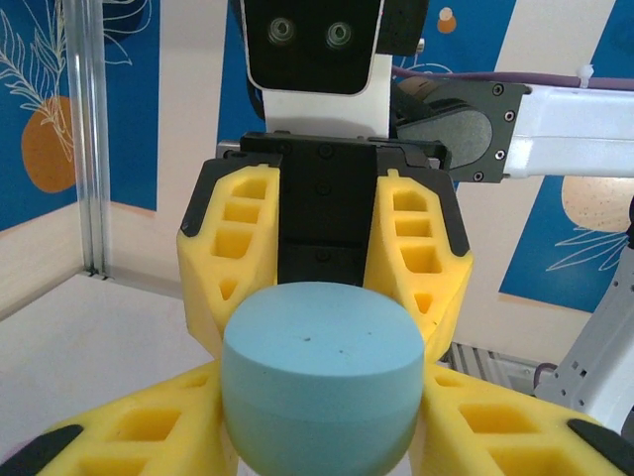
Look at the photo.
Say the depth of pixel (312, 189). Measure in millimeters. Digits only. 153
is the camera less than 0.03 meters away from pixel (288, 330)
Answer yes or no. No
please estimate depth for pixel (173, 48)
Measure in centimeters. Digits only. 63.7
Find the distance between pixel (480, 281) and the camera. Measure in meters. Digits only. 0.688
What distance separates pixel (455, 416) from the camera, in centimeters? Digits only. 6.7
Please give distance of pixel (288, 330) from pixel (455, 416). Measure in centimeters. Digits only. 3.3
